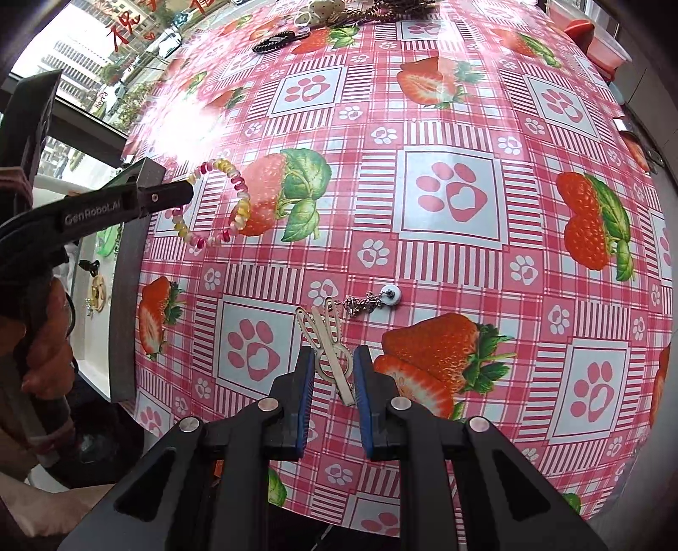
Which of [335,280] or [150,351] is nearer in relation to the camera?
[335,280]

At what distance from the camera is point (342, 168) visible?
0.175 m

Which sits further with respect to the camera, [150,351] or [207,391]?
[150,351]

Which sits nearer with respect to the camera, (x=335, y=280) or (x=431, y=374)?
(x=431, y=374)

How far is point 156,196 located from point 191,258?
0.288 ft

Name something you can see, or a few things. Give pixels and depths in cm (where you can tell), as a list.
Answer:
- bracelet (240, 209)
- white bead (393, 296): 14.6 cm

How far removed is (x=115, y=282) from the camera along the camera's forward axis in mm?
207

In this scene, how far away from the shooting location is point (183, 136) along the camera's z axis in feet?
0.843

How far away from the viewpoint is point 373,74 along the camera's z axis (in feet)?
0.593

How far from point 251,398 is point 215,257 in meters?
0.116

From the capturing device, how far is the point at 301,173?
7.28 inches

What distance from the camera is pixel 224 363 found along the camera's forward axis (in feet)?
0.614

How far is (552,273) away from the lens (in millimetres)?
120

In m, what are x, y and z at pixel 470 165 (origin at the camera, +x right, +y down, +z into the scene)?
(0.095, -0.085, 0.145)

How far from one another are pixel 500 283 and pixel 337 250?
10.5 cm

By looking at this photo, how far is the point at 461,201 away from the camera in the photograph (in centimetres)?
14.5

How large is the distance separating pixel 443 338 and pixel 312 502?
153 millimetres

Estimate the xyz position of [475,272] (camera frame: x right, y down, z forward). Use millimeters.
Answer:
(85, -10, 138)
